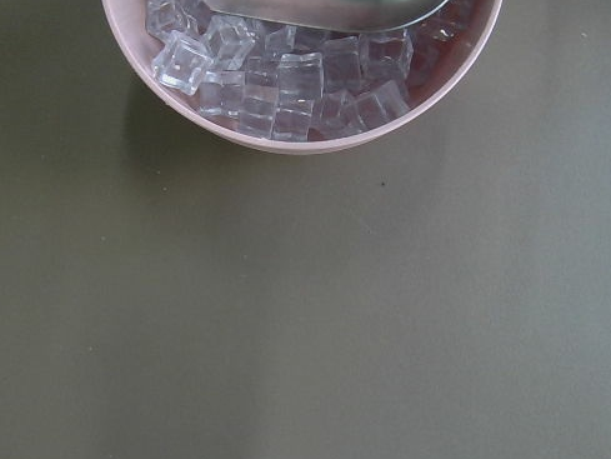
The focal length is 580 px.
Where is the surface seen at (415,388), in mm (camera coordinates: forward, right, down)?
(349, 66, 95)

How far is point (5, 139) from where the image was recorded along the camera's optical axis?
0.364 m

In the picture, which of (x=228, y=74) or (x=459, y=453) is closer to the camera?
(x=228, y=74)

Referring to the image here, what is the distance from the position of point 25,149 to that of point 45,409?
0.536 feet

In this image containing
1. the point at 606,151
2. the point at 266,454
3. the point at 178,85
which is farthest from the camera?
the point at 606,151

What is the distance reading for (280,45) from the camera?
12.42 inches

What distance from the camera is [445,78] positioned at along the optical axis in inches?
11.20

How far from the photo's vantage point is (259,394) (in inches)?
13.65

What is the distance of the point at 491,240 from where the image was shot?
14.19 inches

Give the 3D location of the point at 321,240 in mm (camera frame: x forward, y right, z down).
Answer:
(359, 10, 7)

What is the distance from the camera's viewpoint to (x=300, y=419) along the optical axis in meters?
0.345

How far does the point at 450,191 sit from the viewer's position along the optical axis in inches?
14.34

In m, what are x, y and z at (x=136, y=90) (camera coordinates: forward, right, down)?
(0.370, -0.109, -0.090)

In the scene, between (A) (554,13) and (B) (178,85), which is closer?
(B) (178,85)

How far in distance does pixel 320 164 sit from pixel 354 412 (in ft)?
0.501

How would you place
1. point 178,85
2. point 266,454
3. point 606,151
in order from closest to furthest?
point 178,85, point 266,454, point 606,151

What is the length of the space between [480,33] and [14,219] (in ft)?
0.957

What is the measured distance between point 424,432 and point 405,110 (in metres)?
0.188

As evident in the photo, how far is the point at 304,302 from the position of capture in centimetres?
35.4

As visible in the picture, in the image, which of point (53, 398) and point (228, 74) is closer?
point (228, 74)

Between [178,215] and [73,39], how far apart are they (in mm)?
137

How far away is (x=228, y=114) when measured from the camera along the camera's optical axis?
0.317m
